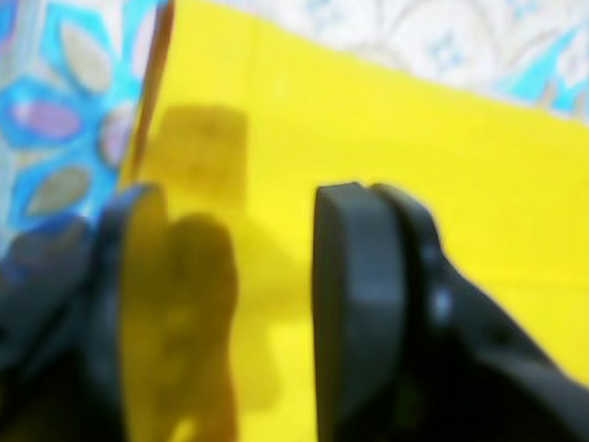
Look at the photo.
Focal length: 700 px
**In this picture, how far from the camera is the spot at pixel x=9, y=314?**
92 millimeters.

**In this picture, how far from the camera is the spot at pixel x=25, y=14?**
160 millimeters.

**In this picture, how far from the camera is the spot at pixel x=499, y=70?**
202 millimeters.

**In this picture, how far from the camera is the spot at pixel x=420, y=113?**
191 millimeters.

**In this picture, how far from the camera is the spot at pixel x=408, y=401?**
95 millimeters.

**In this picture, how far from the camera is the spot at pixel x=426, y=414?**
95 millimeters.

